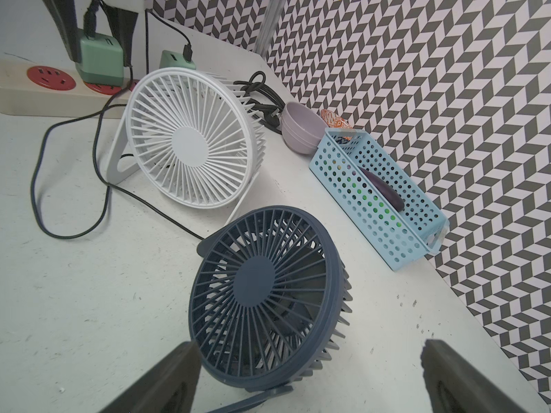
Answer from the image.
Q: Relative to the gripper, how far over to the left or right is the dark blue fan at (265, 296)? Tell me briefly.
A: Should be 25mm to the left.
Q: How far forward along the gripper's axis does the dark blue fan at (265, 296) sit relative to the gripper's fingertips? Tell me briefly.
A: Around 61mm to go.
Q: How far is the white desk fan at (189, 139) in front of your fingers, counting only the gripper's forward direction? Tell me briefly.
A: 174mm from the fingertips.
Q: How far left or right of the fingertips is the green plug adapter at (101, 59)? Tell me briefly.
A: Something like 235mm to the left.
Q: How far must the jaws travel forward to reach the level of the green plug adapter at (101, 59)? Tell me briefly.
A: The green plug adapter at (101, 59): 258mm.
